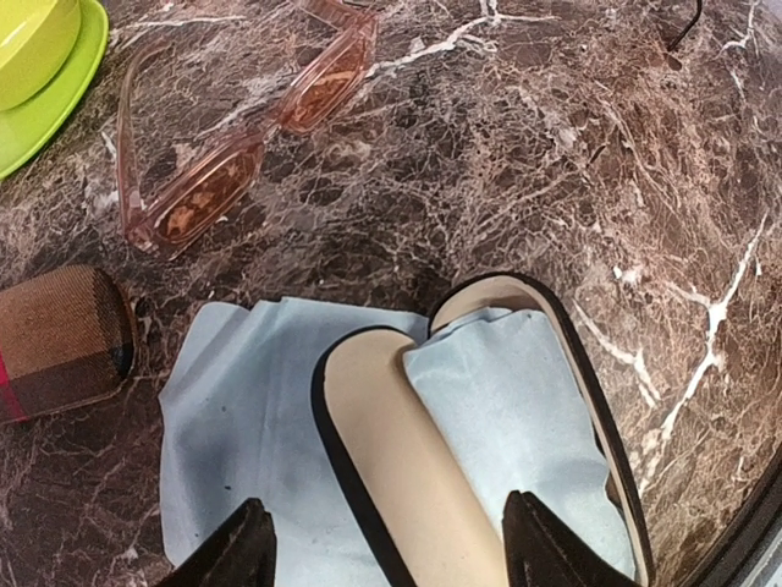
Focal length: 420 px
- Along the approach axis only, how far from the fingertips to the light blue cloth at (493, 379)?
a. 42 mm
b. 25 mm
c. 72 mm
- c
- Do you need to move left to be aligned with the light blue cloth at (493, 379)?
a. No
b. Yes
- a
